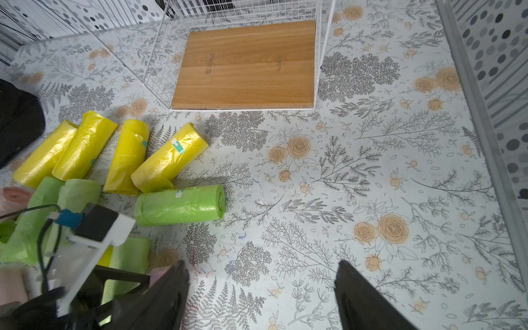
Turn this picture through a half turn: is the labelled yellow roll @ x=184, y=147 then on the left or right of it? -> right
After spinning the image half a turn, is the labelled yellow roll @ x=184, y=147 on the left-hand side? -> no
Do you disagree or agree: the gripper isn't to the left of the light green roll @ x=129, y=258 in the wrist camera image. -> agree
